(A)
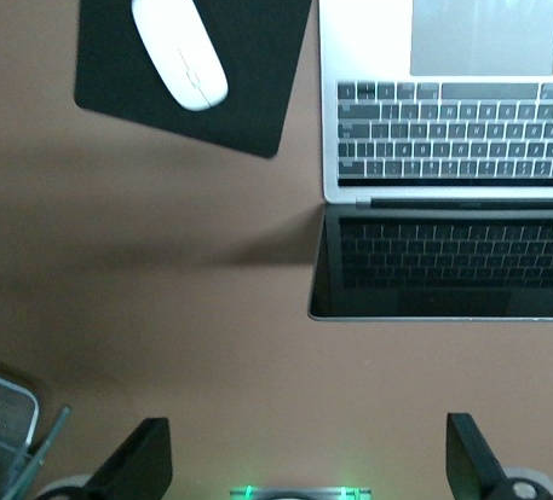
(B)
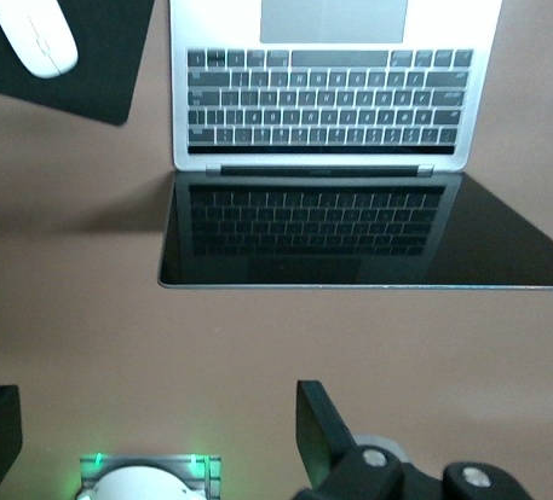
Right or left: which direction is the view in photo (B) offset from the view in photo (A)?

right

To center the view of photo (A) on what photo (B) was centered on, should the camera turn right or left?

right

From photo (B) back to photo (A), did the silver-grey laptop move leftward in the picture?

no

